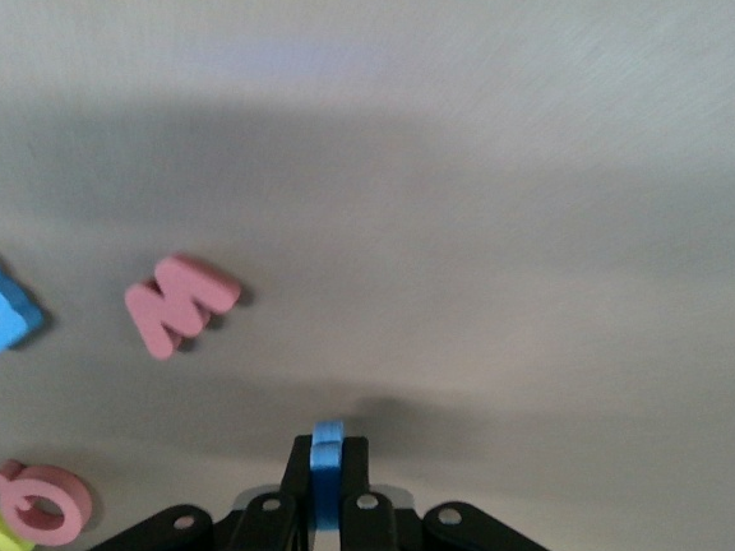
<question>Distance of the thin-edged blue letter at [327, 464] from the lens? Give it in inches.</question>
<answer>Maybe 5.4 in.</answer>
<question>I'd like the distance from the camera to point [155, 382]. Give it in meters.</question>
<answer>That's 0.172 m.</answer>
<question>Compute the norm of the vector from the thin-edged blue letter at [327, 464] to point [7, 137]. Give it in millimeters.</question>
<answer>That's roughly 136 mm.</answer>
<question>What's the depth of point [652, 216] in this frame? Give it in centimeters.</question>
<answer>It's 14.5 cm away.</answer>
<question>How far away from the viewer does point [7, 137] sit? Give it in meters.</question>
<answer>Depth: 0.147 m.</answer>
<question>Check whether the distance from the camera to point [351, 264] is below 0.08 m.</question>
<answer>no</answer>
